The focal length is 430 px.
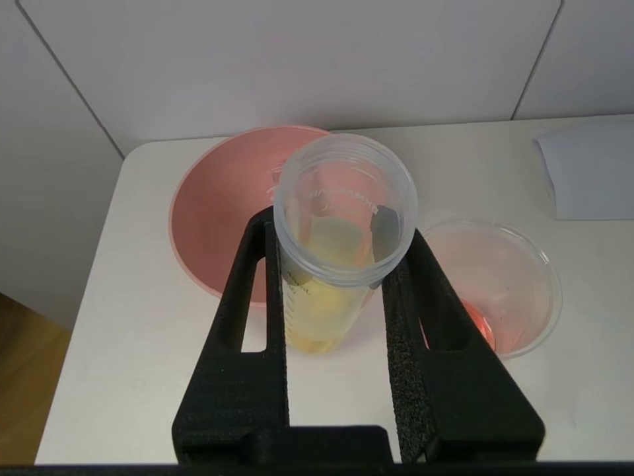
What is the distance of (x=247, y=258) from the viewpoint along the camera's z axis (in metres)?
0.109

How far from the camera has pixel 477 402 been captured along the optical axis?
70 mm

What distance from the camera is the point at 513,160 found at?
15.48 inches

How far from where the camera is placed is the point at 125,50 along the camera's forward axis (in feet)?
1.118

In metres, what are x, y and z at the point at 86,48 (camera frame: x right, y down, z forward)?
(-0.190, -0.155, 0.336)

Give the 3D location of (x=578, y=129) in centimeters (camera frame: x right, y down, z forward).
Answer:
(23.8, -9.8, 39.8)

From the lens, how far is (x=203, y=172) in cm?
32.6

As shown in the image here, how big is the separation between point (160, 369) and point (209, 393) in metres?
0.281

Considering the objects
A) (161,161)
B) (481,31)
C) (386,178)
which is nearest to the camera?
(386,178)

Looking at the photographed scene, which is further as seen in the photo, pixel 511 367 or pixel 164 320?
pixel 164 320

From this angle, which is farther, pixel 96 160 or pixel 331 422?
pixel 96 160

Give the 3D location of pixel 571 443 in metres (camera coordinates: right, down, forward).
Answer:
(0.162, 0.131, 0.280)

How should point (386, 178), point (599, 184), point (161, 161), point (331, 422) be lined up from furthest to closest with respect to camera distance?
1. point (161, 161)
2. point (599, 184)
3. point (331, 422)
4. point (386, 178)

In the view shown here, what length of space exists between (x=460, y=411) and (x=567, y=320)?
298 mm

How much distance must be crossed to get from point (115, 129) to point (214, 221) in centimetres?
17.2

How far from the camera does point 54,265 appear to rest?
68.7 cm

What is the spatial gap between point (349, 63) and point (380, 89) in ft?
0.135

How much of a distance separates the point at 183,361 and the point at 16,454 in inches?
42.69

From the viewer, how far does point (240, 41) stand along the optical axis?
339 mm

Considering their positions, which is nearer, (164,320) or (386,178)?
(386,178)

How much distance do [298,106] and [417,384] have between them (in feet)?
1.175

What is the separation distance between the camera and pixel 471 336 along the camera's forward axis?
3.20 inches

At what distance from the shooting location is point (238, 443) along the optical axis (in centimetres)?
6.6
